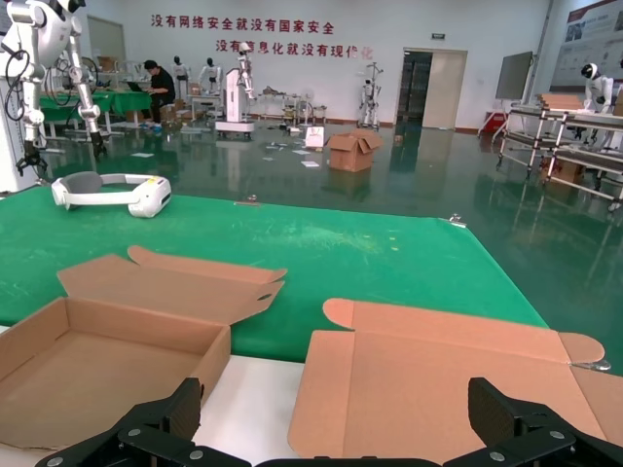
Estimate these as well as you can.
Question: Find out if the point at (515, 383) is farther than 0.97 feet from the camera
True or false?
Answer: True

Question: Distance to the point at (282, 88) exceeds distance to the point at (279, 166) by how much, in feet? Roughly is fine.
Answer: The point at (282, 88) sits 7 feet further back.

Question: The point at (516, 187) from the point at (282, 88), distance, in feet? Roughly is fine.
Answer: About 14 feet, straight-line.

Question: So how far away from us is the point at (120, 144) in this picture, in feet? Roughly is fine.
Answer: The depth is 17 feet.

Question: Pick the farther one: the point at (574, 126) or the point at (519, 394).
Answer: The point at (574, 126) is farther.

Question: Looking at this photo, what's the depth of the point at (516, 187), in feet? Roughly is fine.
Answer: The camera is 15 feet from the point at (516, 187).

